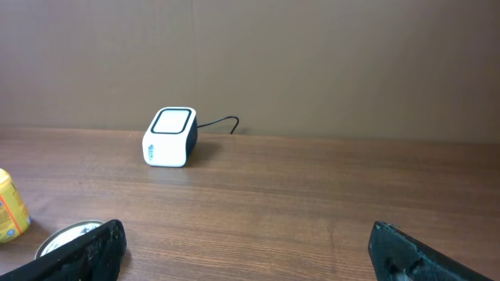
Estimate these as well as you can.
The round tin at (76, 229): still ahead of the fingertips after they advance 10 inches in the direction they face?

No.

What's the sideways correction so the jaws line up with the round tin at (76, 229)?

Left 8.4 inches.

Does the yellow can at (14, 215) appear on the right-hand side relative to the gripper?

No.

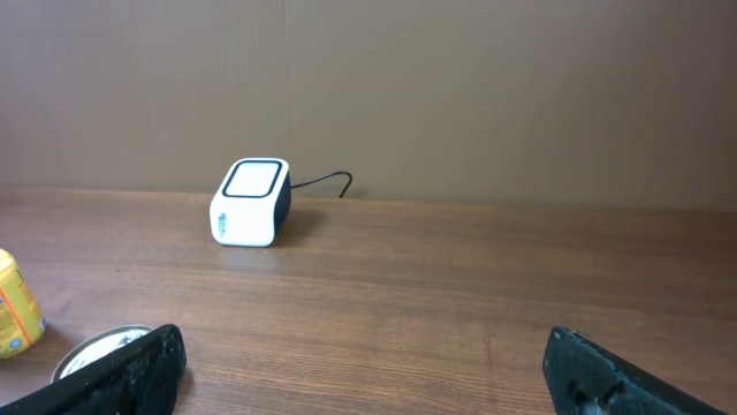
The yellow can at (21, 317): still ahead of the fingertips after they advance 10 inches in the direction they face?

No.

What's the sideways correction so the jaws line up with the yellow can at (21, 317)?

Left 12.4 inches.

Does the round tin at (113, 339) appear on the right-hand side relative to the gripper?

No.

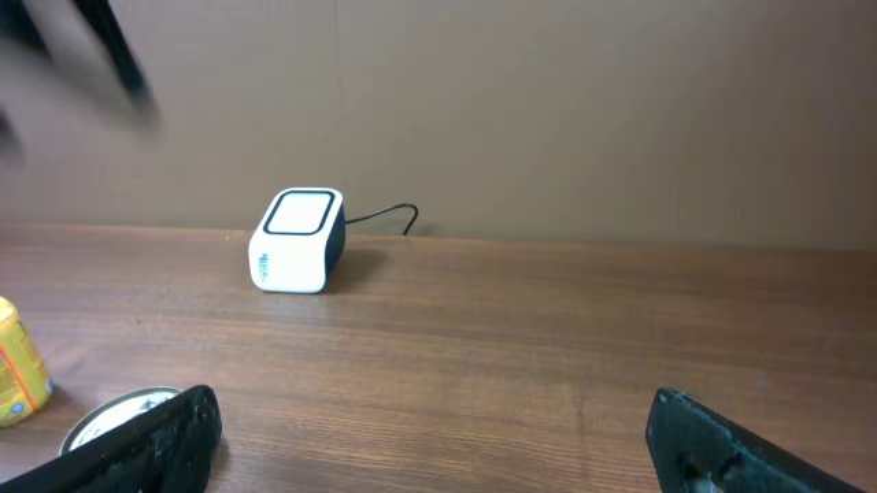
The round tin at (104, 415): still ahead of the fingertips after they advance 10 inches in the direction they face?

No.

What's the sideways correction so the jaws line up with the round tin at (104, 415)?

Left 9.0 inches.

Does the yellow can at (25, 382) appear on the right-hand side relative to the gripper?

No.

